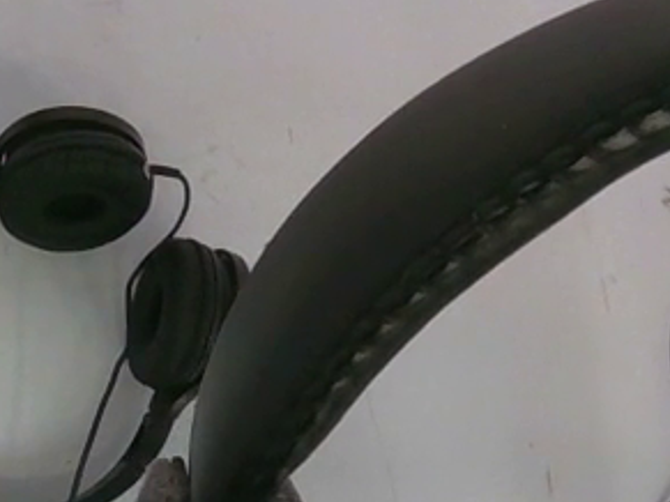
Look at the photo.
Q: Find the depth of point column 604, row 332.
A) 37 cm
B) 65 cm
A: B)
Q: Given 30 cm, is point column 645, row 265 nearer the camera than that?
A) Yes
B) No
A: B)
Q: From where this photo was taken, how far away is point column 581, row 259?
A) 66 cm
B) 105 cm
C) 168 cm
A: A)
